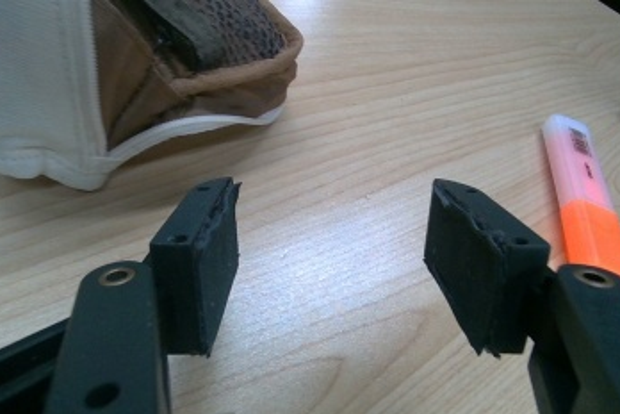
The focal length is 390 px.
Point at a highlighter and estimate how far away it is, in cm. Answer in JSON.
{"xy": [592, 229], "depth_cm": 17.6}
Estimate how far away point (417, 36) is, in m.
0.284
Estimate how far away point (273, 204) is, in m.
0.159
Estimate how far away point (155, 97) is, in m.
0.122
